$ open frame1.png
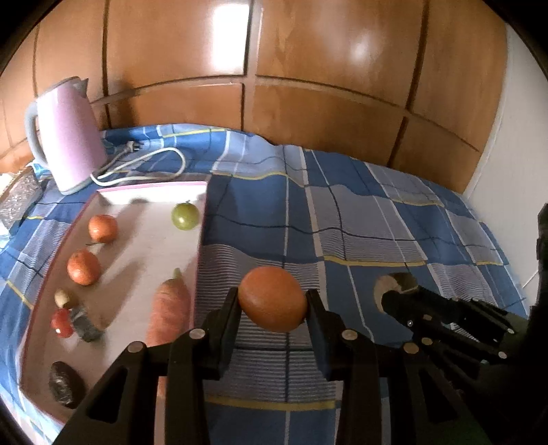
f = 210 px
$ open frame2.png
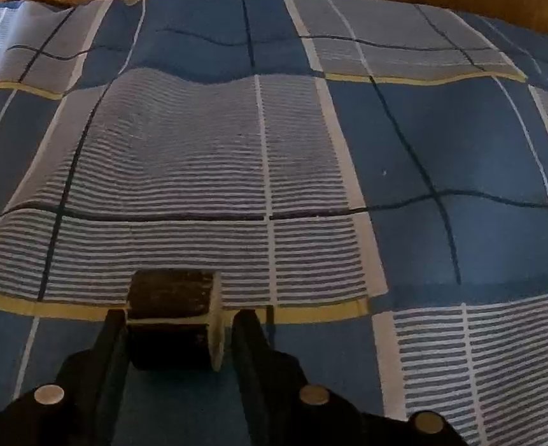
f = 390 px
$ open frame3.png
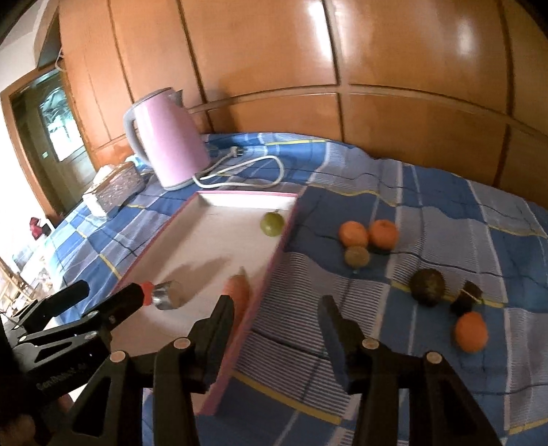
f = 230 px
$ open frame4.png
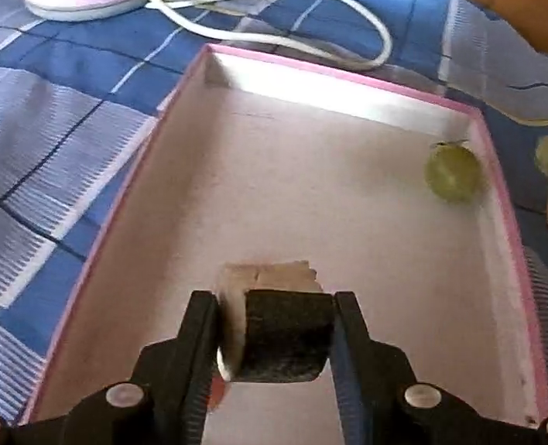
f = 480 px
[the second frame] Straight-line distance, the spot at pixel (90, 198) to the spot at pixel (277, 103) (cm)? 11.6 cm.
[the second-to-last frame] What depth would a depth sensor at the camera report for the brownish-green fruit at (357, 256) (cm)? 23.8 cm.
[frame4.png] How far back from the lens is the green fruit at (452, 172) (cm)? 25.5 cm.
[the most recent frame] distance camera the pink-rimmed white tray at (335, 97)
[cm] 30.4 cm.
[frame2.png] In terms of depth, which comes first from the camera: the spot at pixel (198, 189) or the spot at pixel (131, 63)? The spot at pixel (198, 189).
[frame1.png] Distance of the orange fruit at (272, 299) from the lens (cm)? 9.8 cm.
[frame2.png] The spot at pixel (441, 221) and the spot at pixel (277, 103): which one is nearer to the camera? The spot at pixel (441, 221).
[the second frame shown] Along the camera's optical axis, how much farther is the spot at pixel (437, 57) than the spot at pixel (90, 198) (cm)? 9.8 cm.
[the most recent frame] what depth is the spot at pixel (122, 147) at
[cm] 26.4 cm.
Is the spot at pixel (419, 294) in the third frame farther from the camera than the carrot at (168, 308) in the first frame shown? Yes.
